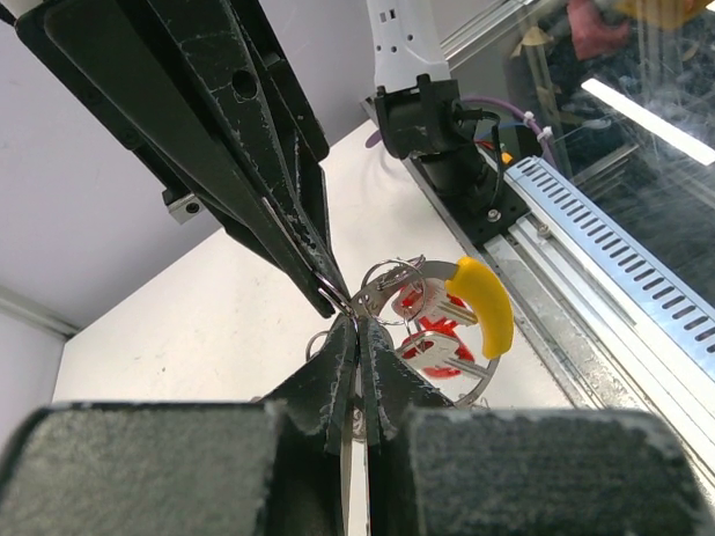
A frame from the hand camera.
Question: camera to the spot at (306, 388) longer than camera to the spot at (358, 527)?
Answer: No

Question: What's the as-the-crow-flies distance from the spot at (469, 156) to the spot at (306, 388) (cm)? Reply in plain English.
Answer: The Euclidean distance from the spot at (469, 156) to the spot at (306, 388) measures 44.9 centimeters.

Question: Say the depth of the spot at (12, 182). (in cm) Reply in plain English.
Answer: The spot at (12, 182) lies at roughly 69.6 centimeters from the camera.

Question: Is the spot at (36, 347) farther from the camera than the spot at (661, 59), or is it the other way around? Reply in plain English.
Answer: Out of the spot at (36, 347) and the spot at (661, 59), the one further from the camera is the spot at (36, 347).

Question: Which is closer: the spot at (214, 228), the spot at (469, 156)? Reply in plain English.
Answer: Looking at the spot at (214, 228) and the spot at (469, 156), what sits nearer the lens is the spot at (469, 156).

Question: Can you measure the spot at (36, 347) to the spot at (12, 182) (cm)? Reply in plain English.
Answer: Measured in 3D, the distance from the spot at (36, 347) to the spot at (12, 182) is 31.6 centimeters.

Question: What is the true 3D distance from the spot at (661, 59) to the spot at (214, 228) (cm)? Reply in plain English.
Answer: Measured in 3D, the distance from the spot at (661, 59) to the spot at (214, 228) is 71.4 centimeters.

